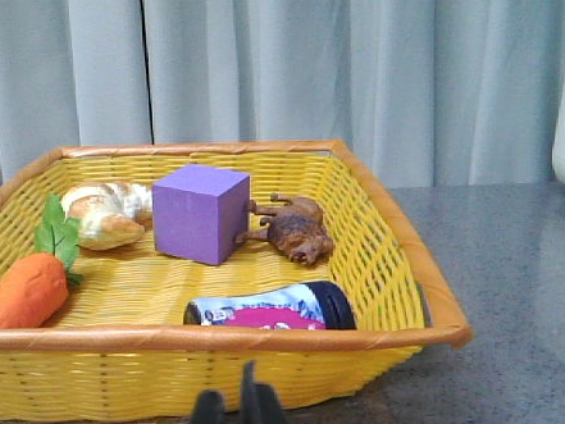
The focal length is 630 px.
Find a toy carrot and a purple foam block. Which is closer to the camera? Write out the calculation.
Toy carrot: pixel (31, 291), depth: about 38.6 cm
Purple foam block: pixel (199, 201), depth: about 47.7 cm
Compare the depths: 38.6 < 47.7
Closer to the camera: toy carrot
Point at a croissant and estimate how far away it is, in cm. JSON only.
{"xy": [114, 209], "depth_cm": 51.9}
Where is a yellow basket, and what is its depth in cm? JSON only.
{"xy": [117, 359], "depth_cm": 26.1}
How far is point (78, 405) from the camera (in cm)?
28.6
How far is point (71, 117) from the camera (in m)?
0.760
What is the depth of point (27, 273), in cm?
39.9
